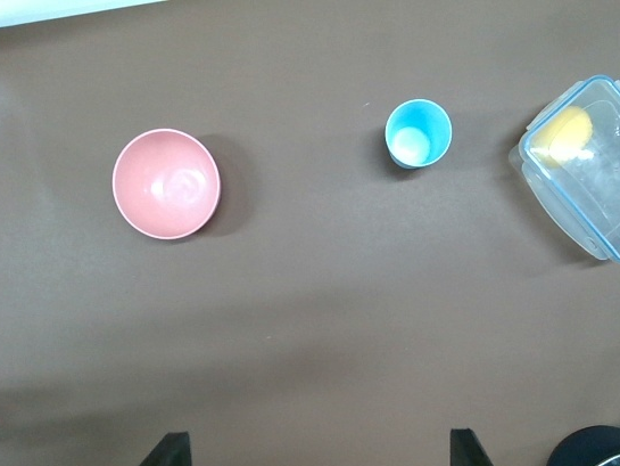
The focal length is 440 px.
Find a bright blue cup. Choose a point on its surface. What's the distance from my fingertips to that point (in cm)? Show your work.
Where the fingertips would meet: pixel (323, 435), depth ≈ 16.4 cm
Bright blue cup: pixel (419, 130), depth ≈ 57.0 cm
Ahead = object depth − fingertip depth = 57.0 − 16.4 = 40.6 cm
Right of the fingertips ≈ 9.8 cm
Down from the fingertips ≈ -24.7 cm
Straight-line distance = √(ahead² + right² + down²) = √(40.6² + 9.8² + (-24.7)²) = 48.5 cm
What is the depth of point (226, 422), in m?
0.615
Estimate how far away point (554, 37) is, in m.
0.568
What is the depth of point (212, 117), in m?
0.581
